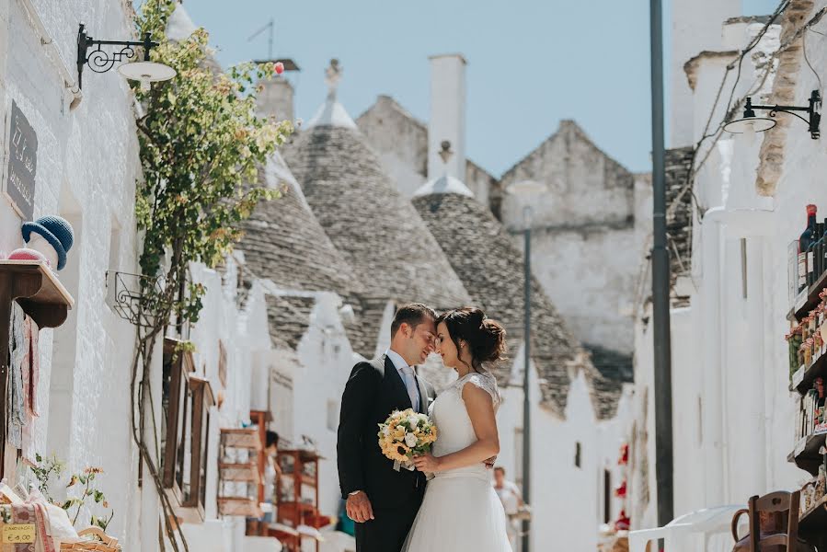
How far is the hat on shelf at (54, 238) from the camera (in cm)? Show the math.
Edge pixels: (55, 216), (55, 270)
Actual size ~ 28.7 cm
Size in pixels = 270 - 216 = 54 px
Focal length ~ 1630 px
Distance = focal length * actual size / size in pixels = 1630 * 28.7 / 54 = 866.3 cm
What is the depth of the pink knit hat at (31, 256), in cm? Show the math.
Edge pixels: (7, 257), (50, 263)
Actual size ~ 20.8 cm
Size in pixels = sqrt((50 - 7)**2 + (263 - 257)**2) = 43 px
Distance = focal length * actual size / size in pixels = 1630 * 20.8 / 43 = 788.5 cm
